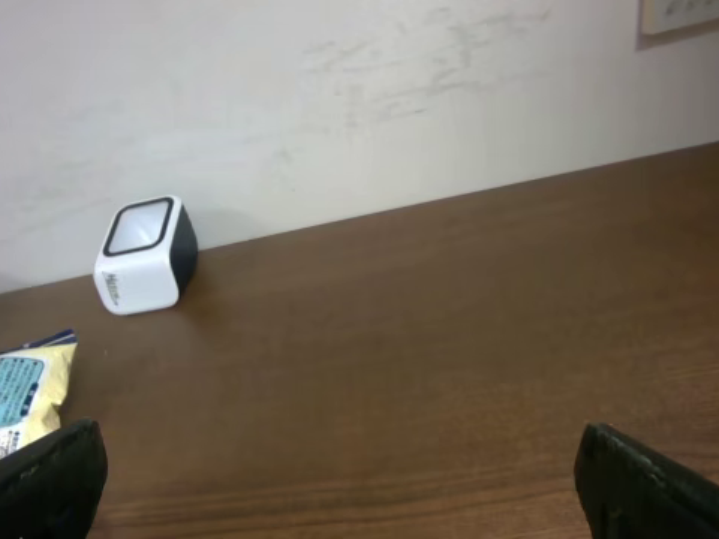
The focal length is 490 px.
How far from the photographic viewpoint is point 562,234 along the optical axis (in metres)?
0.492

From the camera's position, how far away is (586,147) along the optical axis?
604mm

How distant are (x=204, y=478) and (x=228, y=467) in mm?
16

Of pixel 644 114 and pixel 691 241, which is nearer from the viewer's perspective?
pixel 691 241

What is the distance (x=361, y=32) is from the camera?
52.9 centimetres

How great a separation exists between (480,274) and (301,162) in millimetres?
268

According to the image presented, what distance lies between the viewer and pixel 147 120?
56.3 centimetres

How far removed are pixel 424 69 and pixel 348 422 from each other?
40.5 cm

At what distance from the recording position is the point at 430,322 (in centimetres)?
41.1

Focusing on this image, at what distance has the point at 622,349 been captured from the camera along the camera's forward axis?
13.38 inches

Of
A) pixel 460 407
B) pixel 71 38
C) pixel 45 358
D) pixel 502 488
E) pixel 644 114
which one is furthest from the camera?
pixel 644 114

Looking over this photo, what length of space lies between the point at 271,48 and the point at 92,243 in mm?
352

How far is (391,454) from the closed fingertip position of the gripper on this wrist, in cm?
22.3

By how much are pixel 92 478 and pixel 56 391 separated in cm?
31.2

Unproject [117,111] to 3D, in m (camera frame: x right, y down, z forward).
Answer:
(-0.285, -0.186, 0.557)

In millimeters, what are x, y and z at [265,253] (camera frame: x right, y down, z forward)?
(-115, -19, 592)

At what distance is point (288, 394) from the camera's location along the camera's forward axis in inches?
14.51

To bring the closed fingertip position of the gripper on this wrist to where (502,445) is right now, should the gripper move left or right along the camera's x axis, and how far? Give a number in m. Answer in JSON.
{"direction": "right", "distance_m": 0.089}

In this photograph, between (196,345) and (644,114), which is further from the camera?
(644,114)

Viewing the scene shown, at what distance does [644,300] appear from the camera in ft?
1.250

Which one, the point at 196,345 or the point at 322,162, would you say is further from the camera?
the point at 322,162

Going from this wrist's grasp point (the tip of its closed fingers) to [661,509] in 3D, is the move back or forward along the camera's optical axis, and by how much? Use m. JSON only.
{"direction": "back", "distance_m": 0.022}

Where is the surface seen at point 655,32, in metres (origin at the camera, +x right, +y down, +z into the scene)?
(0.322, -0.259, 0.539)

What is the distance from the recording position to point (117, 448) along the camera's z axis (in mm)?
353

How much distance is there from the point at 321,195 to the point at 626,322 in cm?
37.8

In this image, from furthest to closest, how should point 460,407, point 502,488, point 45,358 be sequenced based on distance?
point 45,358 → point 460,407 → point 502,488

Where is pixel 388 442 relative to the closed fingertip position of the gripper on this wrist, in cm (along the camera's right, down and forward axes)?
(2.3, 7.6, 21.6)
